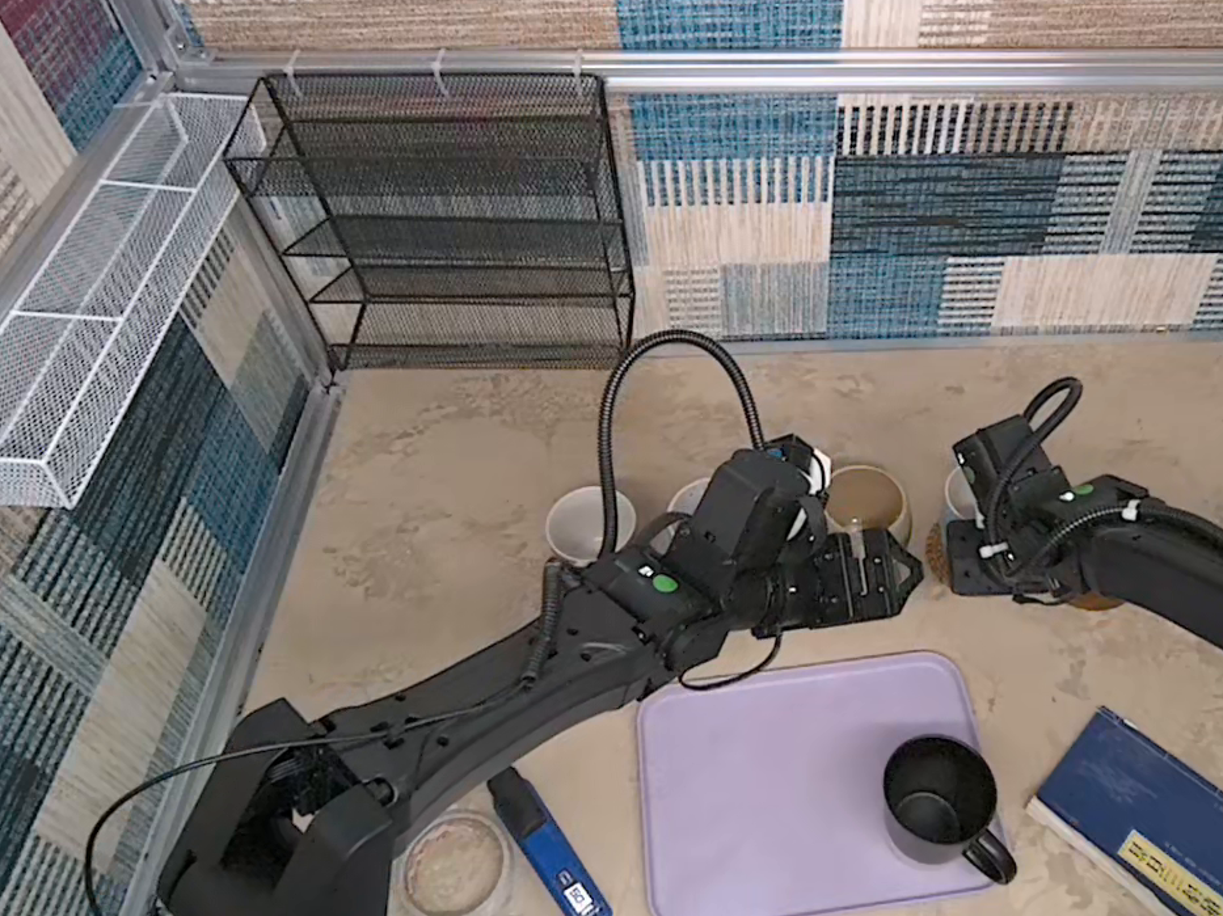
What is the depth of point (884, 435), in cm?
115.7
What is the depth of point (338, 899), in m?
0.425
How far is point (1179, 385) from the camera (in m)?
1.191
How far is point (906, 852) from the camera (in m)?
0.829
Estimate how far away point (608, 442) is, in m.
0.708
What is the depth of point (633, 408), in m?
1.174
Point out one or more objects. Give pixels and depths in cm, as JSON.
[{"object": "blue hardcover book", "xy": [1131, 810], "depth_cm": 85.9}, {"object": "blue black stapler", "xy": [577, 879], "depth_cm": 79.9}]
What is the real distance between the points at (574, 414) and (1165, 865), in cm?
75.7
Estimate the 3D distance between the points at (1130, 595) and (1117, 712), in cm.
32.1
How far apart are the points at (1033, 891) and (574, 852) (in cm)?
38.9
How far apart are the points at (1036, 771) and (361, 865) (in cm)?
63.7
